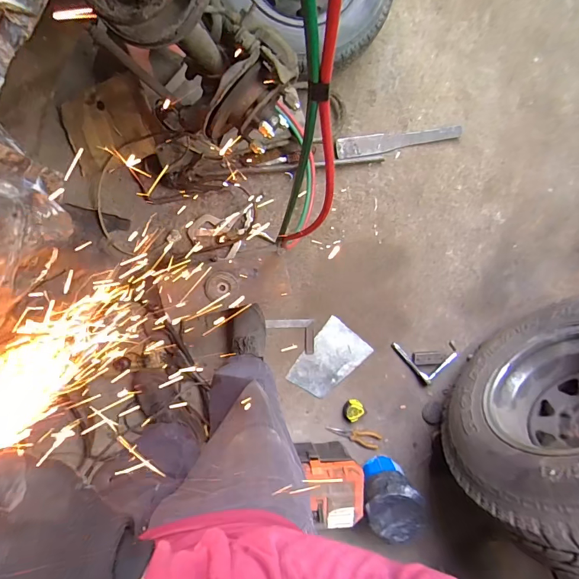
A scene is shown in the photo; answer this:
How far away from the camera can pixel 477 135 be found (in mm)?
1219

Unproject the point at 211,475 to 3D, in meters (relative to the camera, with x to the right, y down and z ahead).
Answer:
(-0.121, 0.289, 0.599)

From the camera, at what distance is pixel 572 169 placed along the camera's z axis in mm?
1244

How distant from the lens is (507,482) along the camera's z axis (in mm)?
939

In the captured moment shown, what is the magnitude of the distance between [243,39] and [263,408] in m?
0.643

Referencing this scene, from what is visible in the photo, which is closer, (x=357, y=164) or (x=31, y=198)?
(x=31, y=198)

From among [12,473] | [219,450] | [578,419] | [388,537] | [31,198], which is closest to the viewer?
[12,473]

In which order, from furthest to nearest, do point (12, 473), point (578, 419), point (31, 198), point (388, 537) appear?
point (388, 537), point (578, 419), point (31, 198), point (12, 473)

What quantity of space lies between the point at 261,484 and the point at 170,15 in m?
0.609

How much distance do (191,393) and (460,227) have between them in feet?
3.420

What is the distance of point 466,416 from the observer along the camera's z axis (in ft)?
3.787

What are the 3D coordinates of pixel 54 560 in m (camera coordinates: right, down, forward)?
(-0.125, 0.145, 0.205)

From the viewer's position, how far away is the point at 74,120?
1.094m

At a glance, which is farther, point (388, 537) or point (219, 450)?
point (388, 537)

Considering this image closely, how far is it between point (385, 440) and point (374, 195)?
2.878 feet

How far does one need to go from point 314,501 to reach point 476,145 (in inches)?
48.04

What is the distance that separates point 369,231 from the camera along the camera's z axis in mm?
1250

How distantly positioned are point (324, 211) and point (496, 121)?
0.931m

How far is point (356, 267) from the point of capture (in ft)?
4.143

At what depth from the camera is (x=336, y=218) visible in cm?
122.7

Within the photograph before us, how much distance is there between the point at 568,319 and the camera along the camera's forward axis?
110.9 cm

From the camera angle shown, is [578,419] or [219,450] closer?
[219,450]

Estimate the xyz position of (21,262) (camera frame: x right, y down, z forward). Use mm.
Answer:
(-241, -24, 346)
